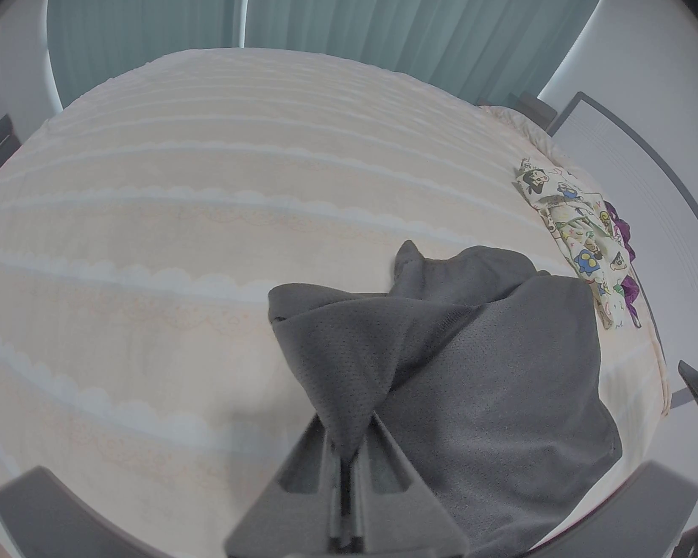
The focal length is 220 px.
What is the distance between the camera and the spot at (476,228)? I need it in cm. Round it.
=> Estimated at 21 cm.
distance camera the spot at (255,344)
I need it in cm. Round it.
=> 10 cm, roughly.
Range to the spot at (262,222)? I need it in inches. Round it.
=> Somewhere near 6 in.
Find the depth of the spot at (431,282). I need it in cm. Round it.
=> 14 cm, roughly.
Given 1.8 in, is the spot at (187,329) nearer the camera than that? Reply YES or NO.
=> NO
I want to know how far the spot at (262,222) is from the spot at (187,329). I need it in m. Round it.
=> Looks like 0.08 m.
